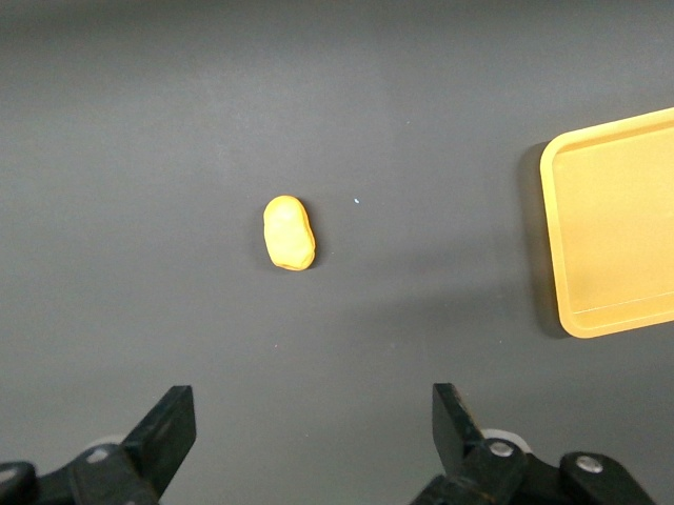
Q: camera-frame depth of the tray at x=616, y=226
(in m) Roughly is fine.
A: It's about 0.52 m away.
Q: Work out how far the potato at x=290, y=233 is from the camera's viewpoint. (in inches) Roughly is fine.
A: Approximately 19 in.
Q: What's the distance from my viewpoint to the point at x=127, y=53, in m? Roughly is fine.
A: Its depth is about 0.48 m.
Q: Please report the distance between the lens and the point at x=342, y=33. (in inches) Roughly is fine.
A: I'd say 19 in.
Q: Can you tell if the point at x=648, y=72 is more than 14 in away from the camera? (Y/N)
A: Y
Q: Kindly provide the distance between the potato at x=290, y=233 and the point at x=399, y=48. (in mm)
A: Somewhere around 254 mm.
